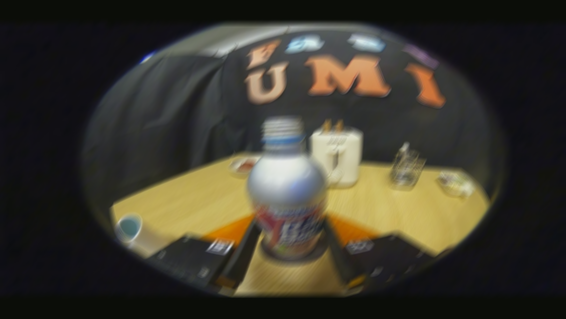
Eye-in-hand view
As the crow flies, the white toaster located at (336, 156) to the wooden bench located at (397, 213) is 8 inches.
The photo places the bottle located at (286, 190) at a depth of 4 inches.
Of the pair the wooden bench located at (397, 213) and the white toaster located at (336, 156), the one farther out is the white toaster.
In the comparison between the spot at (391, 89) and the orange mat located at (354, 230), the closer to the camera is the orange mat located at (354, 230).
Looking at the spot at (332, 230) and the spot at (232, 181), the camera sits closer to the spot at (332, 230).
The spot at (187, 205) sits 12 inches from the camera.
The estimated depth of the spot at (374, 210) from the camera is 10 inches.
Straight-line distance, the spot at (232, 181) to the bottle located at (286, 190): 16 inches.
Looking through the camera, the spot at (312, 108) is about 26 inches away.
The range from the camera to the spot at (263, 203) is 4 inches.
